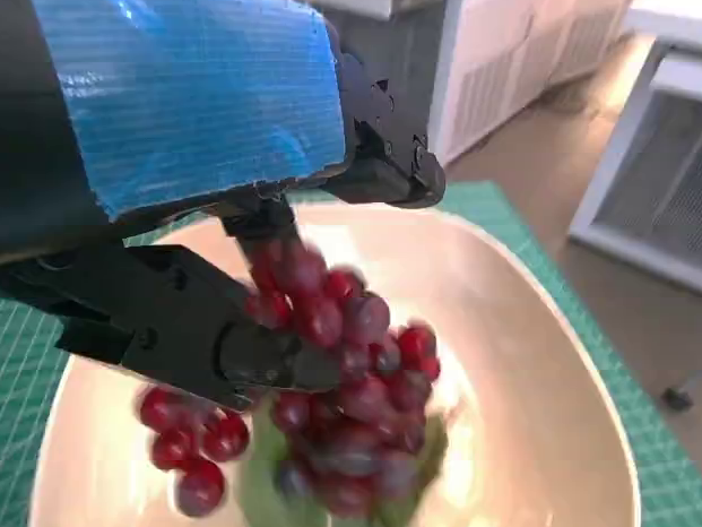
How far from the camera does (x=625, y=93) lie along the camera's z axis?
2.792m

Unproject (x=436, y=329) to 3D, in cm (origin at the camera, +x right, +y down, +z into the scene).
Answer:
(5.6, 4.3, 28.8)

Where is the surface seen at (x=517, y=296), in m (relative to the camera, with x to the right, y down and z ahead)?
(0.096, 0.019, 0.256)

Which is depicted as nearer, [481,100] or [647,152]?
[647,152]

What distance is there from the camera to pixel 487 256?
274mm

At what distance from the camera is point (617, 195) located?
1453 mm

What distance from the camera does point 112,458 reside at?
0.627 feet

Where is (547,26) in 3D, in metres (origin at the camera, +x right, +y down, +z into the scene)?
(0.955, -1.150, 2.132)

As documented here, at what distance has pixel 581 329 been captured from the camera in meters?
0.290

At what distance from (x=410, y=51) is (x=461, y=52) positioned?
0.188 m

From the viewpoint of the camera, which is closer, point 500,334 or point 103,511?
point 103,511

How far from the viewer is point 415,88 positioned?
1724 mm

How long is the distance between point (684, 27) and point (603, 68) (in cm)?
269.6

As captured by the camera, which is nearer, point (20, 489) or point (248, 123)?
point (248, 123)

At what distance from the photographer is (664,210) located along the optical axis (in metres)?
1.389

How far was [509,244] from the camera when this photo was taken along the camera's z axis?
13.85 inches

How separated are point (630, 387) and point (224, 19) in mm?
287

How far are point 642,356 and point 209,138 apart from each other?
1496 millimetres

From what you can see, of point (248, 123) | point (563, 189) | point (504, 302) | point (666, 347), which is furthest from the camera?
point (563, 189)

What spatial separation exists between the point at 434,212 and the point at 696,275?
154.5 cm

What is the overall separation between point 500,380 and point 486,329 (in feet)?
0.111

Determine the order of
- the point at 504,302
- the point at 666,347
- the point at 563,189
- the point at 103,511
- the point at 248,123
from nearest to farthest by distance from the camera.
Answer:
the point at 248,123 → the point at 103,511 → the point at 504,302 → the point at 666,347 → the point at 563,189

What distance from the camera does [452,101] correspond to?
1.712 meters
